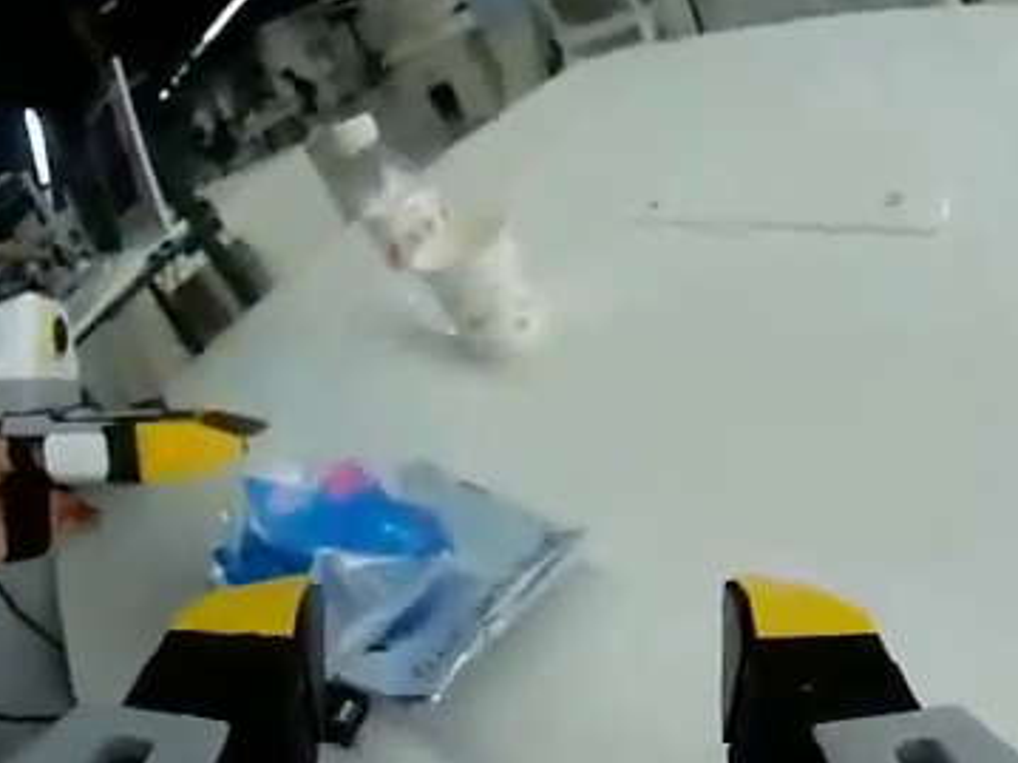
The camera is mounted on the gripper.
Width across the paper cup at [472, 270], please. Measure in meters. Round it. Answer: 0.05 m
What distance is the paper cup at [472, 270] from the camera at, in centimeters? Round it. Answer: 36 cm
